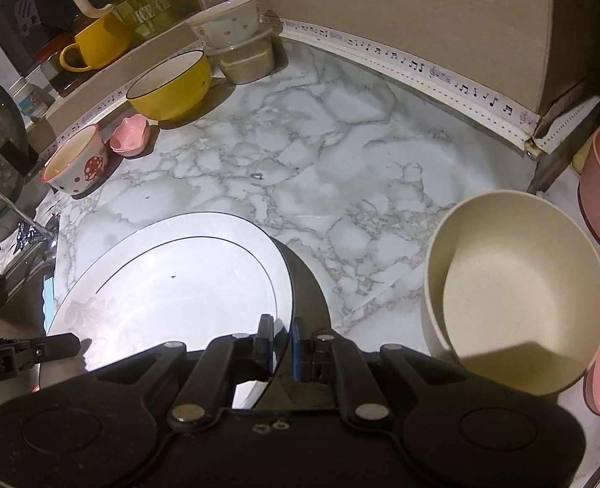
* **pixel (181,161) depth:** 34.9 cm
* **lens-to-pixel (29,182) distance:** 39.4 cm
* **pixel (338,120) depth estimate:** 31.5 cm
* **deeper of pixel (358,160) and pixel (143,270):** pixel (358,160)
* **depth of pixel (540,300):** 15.9 cm
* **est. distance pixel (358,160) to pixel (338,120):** 7.1 cm
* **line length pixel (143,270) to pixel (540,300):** 28.3 cm
